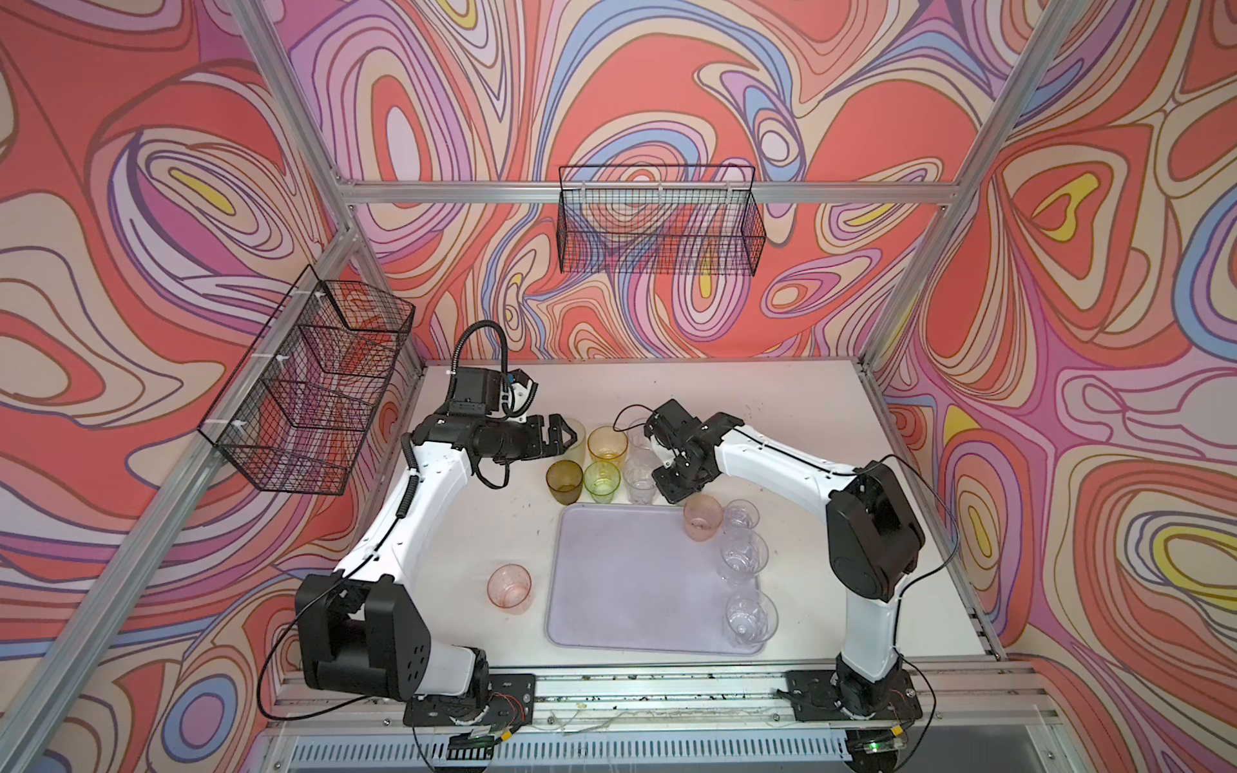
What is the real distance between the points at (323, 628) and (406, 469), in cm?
17.0
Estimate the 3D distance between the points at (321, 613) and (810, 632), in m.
0.769
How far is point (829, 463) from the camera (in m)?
0.557
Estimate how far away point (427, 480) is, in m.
0.516
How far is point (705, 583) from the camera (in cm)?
87.2
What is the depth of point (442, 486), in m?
0.522
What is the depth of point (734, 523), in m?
0.943
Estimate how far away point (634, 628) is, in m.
0.819
